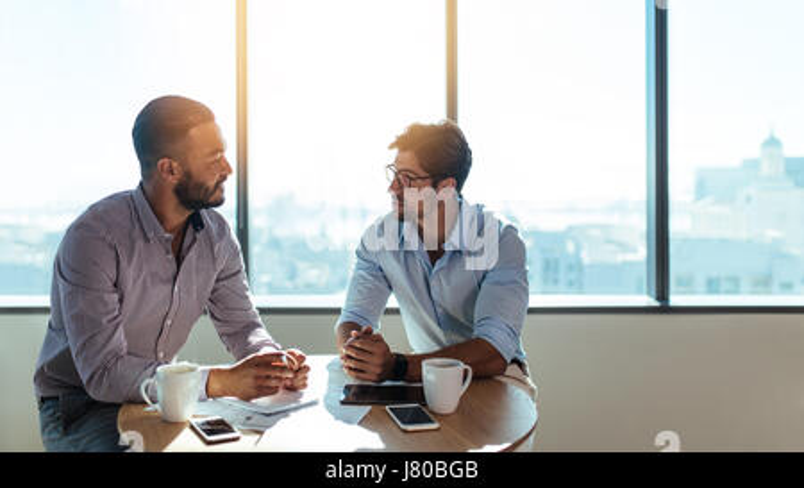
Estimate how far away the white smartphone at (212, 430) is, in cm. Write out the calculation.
Edge pixels: (189, 421), (240, 437)
Real size parallel to the image plane ≈ 10.1 cm
Apparent size = √((240 − 189)² + (437 − 421)²) = 53 px
Focal length ≈ 640 px
Depth = focal length × real size / apparent size = 640 × 10.1 / 53 = 122.0 cm
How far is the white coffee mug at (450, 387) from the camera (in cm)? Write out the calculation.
Edge pixels: (446, 358), (446, 415)
Real size parallel to the image plane ≈ 11.5 cm
Apparent size = 415 − 358 = 57 px
Depth = focal length × real size / apparent size = 640 × 11.5 / 57 = 129.1 cm
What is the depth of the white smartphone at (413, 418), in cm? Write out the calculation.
Edge pixels: (386, 406), (440, 427)
Real size parallel to the image plane ≈ 11.4 cm
Apparent size = √((440 − 386)² + (427 − 406)²) = 58 px
Depth = focal length × real size / apparent size = 640 × 11.4 / 58 = 125.8 cm
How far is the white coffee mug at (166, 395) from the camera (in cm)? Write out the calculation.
Edge pixels: (139, 392), (200, 392)
Real size parallel to the image plane ≈ 12.0 cm
Apparent size = 200 − 139 = 61 px
Depth = focal length × real size / apparent size = 640 × 12.0 / 61 = 125.9 cm
